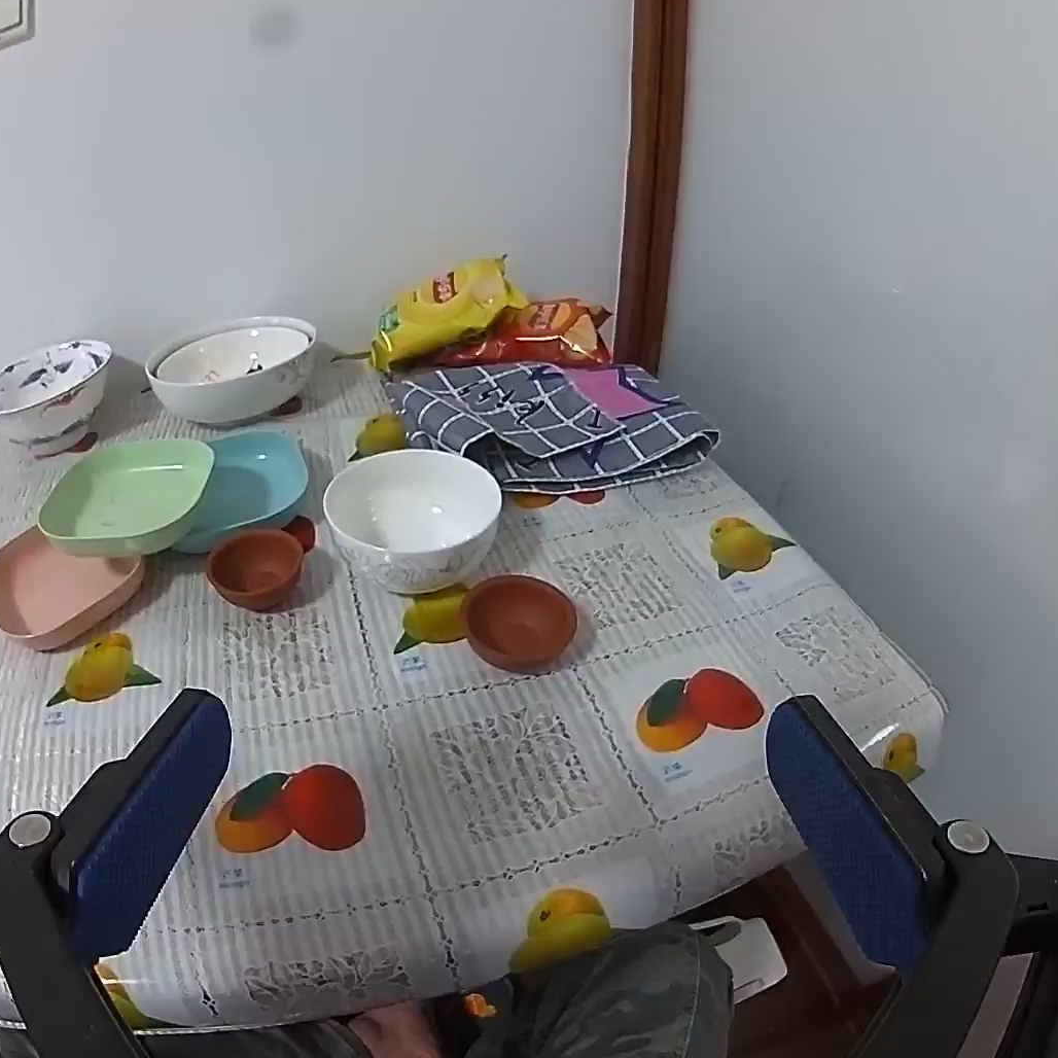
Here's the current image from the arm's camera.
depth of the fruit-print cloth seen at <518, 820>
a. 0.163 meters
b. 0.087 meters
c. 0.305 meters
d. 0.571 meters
c
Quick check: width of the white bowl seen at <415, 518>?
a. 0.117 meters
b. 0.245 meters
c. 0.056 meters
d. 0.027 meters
a
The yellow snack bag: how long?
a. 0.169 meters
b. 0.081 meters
a
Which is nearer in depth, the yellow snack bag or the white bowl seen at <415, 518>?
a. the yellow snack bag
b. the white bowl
b
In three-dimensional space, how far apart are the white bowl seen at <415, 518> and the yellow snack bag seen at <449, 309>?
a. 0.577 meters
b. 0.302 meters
b
